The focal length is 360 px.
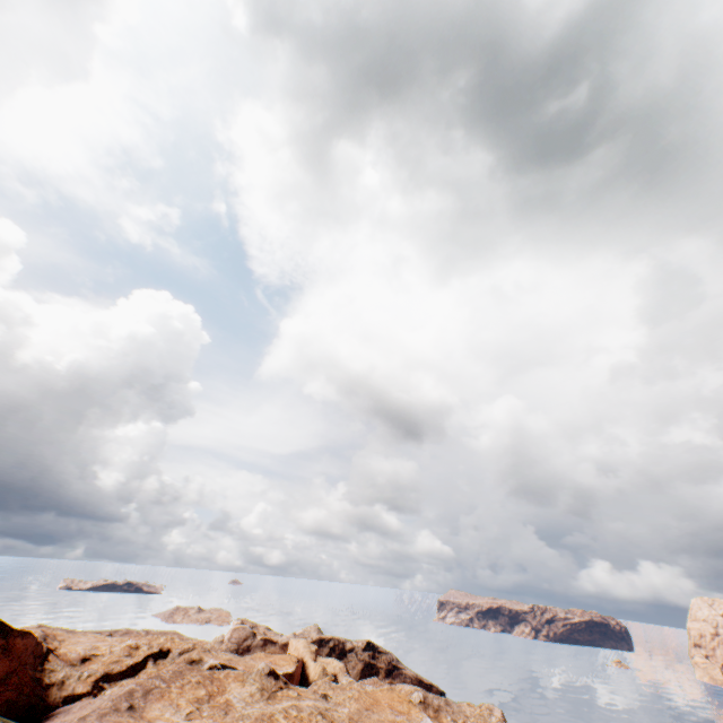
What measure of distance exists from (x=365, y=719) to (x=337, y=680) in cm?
3565

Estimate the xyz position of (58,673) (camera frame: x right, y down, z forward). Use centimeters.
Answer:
(-3988, 4107, 4753)

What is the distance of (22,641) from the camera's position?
137 ft

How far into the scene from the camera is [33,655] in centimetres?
4478

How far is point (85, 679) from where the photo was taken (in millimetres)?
48125

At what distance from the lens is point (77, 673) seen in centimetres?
4872

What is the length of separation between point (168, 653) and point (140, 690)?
25219 millimetres

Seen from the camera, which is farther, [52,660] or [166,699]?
[52,660]

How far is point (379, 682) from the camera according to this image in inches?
2520

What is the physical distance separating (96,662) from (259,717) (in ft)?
116

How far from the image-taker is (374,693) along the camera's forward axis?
47.8m

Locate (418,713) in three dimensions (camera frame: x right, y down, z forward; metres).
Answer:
(7.05, 43.47, 44.66)

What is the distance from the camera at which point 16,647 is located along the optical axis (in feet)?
135

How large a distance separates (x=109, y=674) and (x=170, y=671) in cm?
1106

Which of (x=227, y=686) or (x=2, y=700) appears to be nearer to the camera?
(x=2, y=700)

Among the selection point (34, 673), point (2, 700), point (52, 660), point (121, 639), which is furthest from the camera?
point (121, 639)

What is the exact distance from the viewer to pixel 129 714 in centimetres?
3616

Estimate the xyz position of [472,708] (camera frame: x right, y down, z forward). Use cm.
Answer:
(1855, 5790, 6025)

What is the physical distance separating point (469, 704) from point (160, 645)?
53.5m

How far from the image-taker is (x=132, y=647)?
59.1 m

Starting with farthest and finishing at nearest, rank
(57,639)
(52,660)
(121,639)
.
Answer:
(121,639) → (57,639) → (52,660)

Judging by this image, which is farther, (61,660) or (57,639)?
(57,639)

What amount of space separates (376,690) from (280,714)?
58.8 ft
